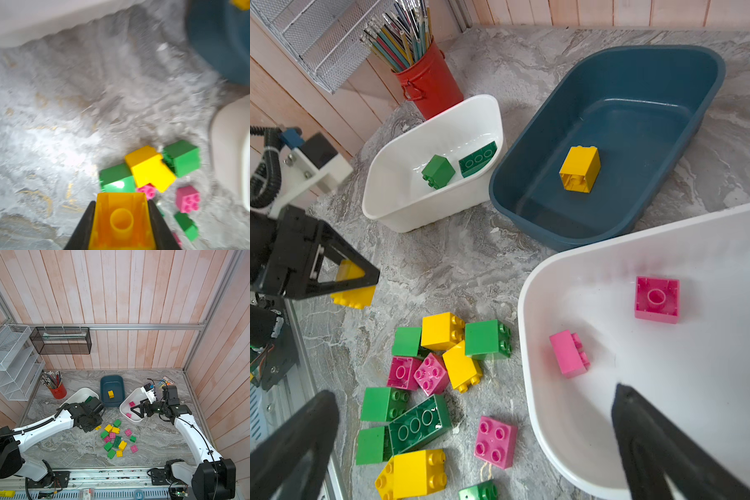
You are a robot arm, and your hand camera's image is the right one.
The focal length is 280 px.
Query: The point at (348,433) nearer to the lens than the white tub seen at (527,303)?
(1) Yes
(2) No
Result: (2) No
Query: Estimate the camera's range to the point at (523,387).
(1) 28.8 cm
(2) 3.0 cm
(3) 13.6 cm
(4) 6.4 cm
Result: (1) 28.8 cm
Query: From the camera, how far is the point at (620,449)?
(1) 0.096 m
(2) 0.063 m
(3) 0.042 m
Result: (1) 0.096 m
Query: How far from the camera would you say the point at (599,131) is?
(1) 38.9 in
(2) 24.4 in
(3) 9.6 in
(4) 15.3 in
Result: (4) 15.3 in
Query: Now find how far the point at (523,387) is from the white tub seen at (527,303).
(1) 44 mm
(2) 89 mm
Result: (2) 89 mm
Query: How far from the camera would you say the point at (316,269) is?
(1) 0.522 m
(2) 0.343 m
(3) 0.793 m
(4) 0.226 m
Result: (4) 0.226 m
